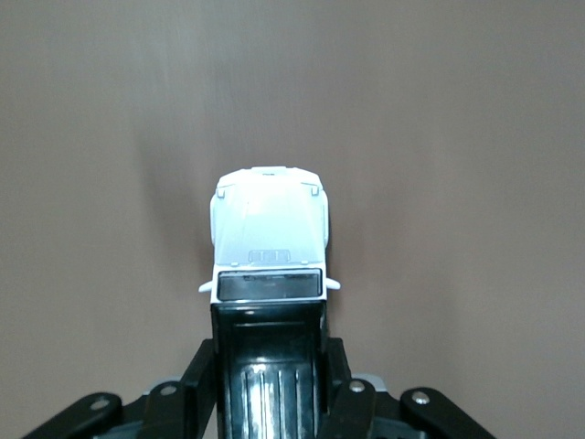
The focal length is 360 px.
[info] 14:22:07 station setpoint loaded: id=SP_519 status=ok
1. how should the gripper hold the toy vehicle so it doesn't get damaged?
gently, avoiding the side mirrors
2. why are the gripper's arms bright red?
they're not red, the gripper's arms are black.
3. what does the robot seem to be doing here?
gripping a toy vehicle
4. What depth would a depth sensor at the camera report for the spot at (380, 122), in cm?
17.7
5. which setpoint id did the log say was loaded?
the log says setpoint SP_519 was loaded.
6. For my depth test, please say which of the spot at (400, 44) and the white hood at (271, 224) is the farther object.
spot at (400, 44)
